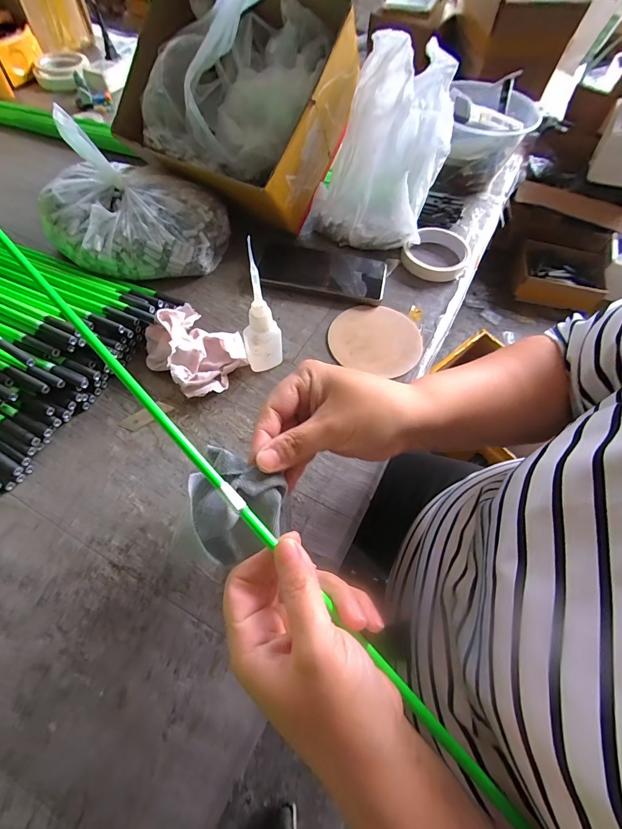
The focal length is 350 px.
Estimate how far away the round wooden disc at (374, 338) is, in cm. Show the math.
Endpoints: (326, 342), (423, 342)
Actual span ≈ 11.3 cm
Span in the image = 423 − 326 = 97 px
Distance = focal length × actual span / span in the image = 350 × 11.3 / 97 = 40.8 cm
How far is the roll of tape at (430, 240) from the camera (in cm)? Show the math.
Endpoints: (400, 255), (468, 255)
Actual span ≈ 9.2 cm
Span in the image = 468 − 400 = 68 px
Distance = focal length × actual span / span in the image = 350 × 9.2 / 68 = 47.4 cm
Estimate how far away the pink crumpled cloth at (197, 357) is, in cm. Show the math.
Endpoints: (147, 327), (228, 388)
Actual span ≈ 10.6 cm
Span in the image = √((228 − 147)² + (388 − 327)²) = 101 px
Distance = focal length × actual span / span in the image = 350 × 10.6 / 101 = 36.7 cm
